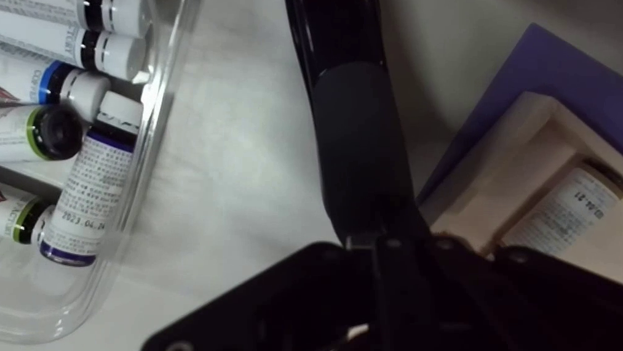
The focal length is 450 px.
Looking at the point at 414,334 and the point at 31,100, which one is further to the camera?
the point at 31,100

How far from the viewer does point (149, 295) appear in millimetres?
250

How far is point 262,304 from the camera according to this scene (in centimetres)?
9.9

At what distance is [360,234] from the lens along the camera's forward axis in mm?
162

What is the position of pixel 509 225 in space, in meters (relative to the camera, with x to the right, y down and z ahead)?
(0.103, 0.026, 0.234)

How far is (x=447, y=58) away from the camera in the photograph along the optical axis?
0.214m

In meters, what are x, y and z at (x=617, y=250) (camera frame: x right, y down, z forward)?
(0.162, 0.040, 0.239)

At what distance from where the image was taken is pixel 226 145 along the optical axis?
0.740ft

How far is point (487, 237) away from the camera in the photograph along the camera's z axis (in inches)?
9.30

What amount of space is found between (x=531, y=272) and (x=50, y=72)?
0.198m

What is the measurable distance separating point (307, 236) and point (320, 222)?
0.036ft

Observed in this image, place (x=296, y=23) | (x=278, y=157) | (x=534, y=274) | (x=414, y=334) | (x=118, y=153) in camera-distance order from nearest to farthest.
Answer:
(x=414, y=334) < (x=534, y=274) < (x=296, y=23) < (x=118, y=153) < (x=278, y=157)

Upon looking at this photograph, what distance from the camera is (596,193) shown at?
0.205 m

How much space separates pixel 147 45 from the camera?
209mm

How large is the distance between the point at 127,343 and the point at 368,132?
193 millimetres

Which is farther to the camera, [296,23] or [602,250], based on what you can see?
[602,250]

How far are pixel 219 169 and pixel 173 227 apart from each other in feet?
0.135

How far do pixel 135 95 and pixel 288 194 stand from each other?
0.289ft

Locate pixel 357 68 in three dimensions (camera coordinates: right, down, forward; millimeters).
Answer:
(17, -40, 170)

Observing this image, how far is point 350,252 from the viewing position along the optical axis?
129 millimetres

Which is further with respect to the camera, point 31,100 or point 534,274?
point 31,100

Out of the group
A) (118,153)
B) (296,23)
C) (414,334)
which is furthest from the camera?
(118,153)

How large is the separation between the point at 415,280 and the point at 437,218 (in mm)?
113
